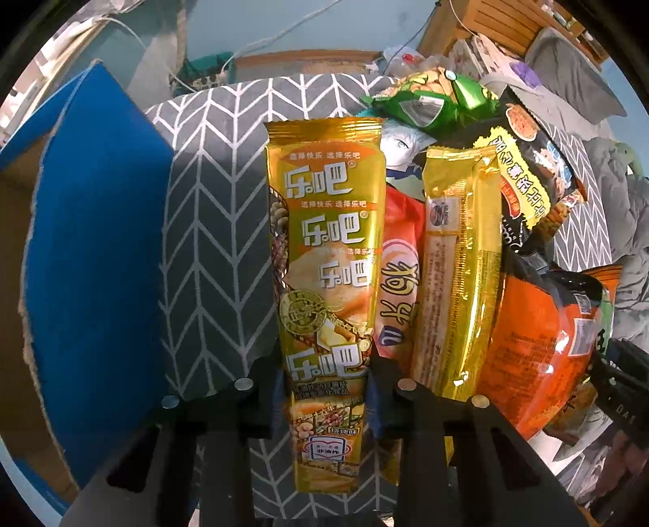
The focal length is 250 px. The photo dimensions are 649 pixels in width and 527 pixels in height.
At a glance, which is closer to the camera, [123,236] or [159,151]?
[123,236]

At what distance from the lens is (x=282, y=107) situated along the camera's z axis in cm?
16.2

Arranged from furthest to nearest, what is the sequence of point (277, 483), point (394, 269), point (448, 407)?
point (277, 483) → point (394, 269) → point (448, 407)

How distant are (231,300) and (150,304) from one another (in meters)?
0.056

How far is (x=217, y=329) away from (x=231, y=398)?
0.087 m

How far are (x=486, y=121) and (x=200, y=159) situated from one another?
0.196m

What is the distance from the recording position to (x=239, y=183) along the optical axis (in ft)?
0.510

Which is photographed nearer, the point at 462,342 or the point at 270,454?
the point at 462,342

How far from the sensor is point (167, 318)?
145mm

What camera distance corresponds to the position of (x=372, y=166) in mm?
73

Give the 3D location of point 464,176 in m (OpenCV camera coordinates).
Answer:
(0.066, -0.044, 0.096)

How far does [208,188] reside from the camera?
0.154m

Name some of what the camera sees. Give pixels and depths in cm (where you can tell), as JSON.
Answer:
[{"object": "gold pack", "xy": [329, 260], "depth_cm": 7.9}, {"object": "chevron cloth", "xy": [211, 227], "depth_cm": 15.2}, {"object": "green bag", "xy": [434, 97], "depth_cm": 11.0}, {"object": "black bag", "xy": [527, 170]}, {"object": "red pack", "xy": [400, 280], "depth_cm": 11.9}, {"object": "blue box wall", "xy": [93, 260]}]

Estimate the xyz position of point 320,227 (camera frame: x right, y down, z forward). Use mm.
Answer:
(-1, -14, 77)

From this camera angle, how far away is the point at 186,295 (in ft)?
0.484

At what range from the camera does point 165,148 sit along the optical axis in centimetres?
13.7

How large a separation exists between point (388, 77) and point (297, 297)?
0.719ft

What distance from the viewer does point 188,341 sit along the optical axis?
14.5 centimetres
